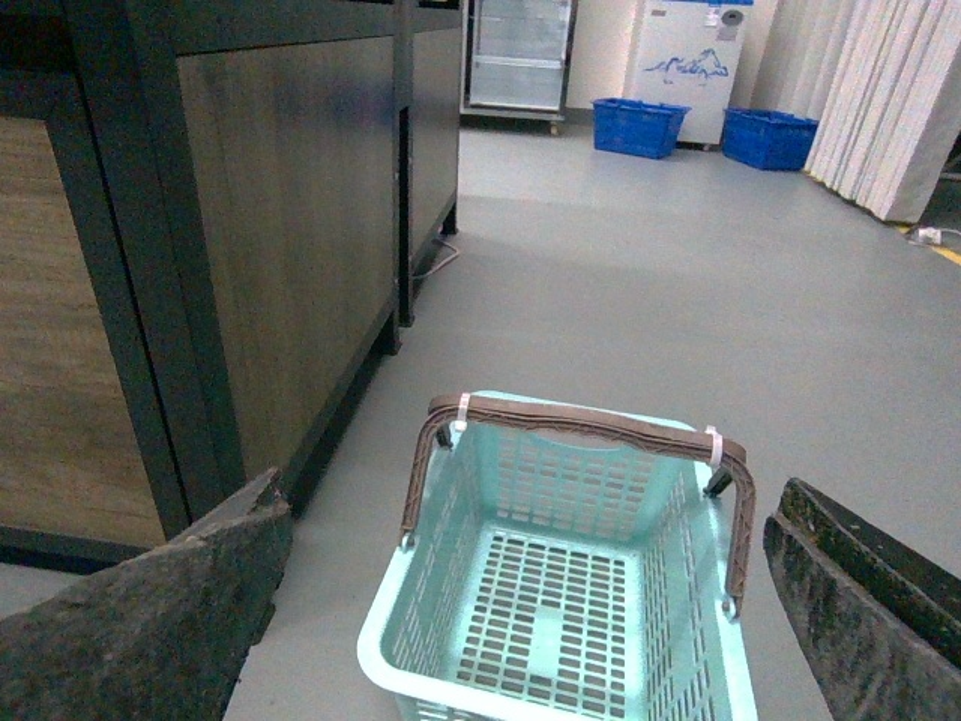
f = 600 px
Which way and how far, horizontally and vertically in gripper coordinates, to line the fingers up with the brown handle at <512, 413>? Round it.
Move 0.02m to the right and 0.22m down.

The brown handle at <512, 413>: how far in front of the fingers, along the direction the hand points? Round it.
0.34m or so.

